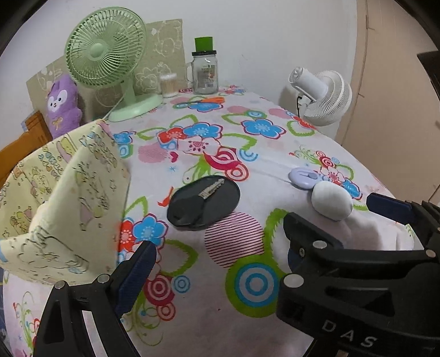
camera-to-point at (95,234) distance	10.8 cm
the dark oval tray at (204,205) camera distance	16.3 cm
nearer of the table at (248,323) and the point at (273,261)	The table at (248,323)
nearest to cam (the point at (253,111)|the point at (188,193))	The point at (188,193)
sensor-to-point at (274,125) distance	32.2 cm
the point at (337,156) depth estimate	25.1 cm
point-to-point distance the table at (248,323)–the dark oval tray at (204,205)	11.2 cm
